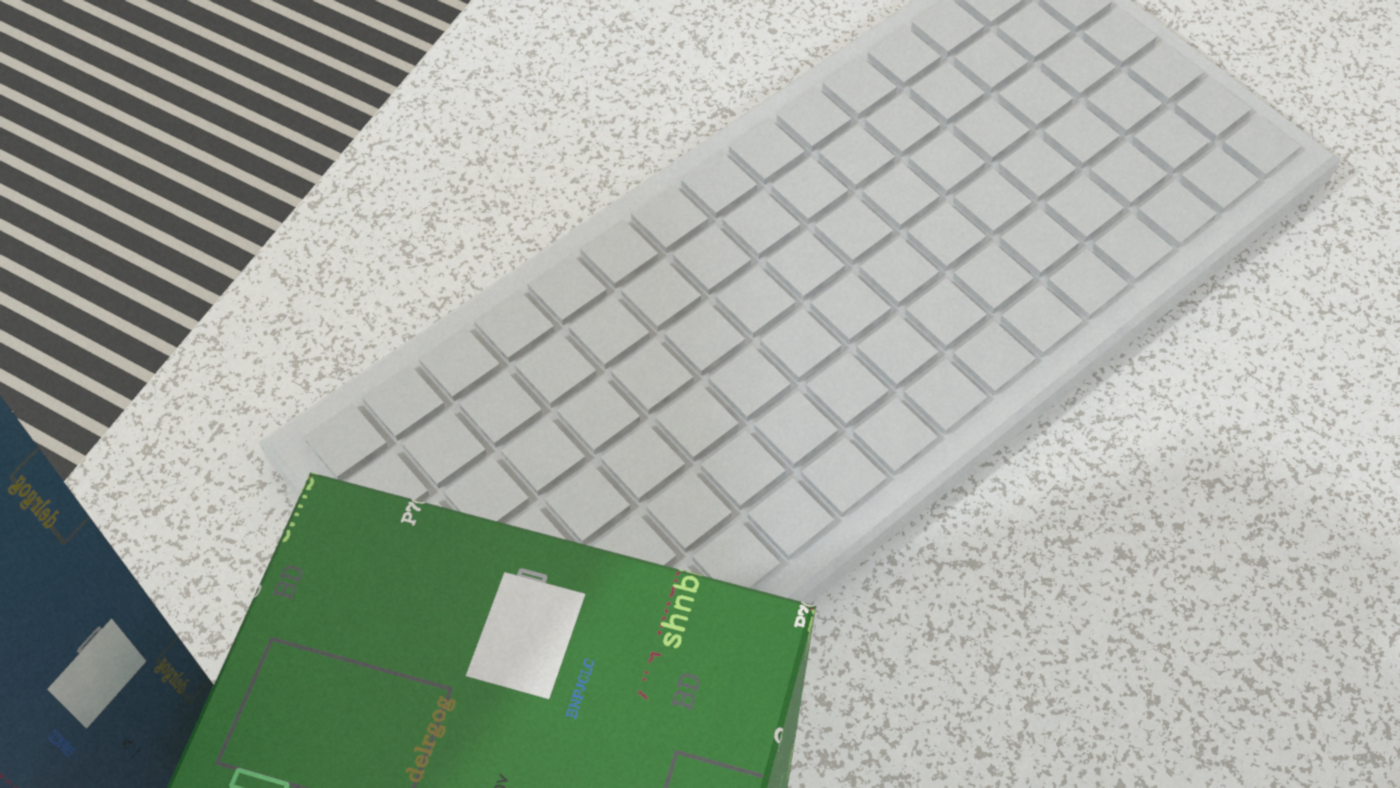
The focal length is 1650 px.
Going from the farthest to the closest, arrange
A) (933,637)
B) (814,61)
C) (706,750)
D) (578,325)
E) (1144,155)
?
(814,61) → (1144,155) → (578,325) → (933,637) → (706,750)

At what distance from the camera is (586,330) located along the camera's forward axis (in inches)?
18.20

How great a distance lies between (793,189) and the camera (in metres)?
0.487

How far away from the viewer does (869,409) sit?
0.453 meters

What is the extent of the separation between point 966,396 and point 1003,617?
0.199ft

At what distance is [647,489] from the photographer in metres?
0.437

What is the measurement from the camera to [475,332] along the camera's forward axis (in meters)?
0.465

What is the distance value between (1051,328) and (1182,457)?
51mm

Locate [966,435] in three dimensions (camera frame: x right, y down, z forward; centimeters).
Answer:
(7.2, 1.1, 44.9)

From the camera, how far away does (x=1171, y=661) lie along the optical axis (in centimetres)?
43.1

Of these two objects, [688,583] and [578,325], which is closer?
[688,583]

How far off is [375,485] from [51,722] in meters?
0.216

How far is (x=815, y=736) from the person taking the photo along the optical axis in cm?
42.1

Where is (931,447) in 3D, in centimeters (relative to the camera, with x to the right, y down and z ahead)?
(6.3, 1.4, 44.7)

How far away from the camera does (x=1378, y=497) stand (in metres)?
0.455

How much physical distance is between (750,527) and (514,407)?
2.86 inches

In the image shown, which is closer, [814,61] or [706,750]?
[706,750]

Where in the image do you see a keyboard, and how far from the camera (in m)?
[832, 297], 0.468 m
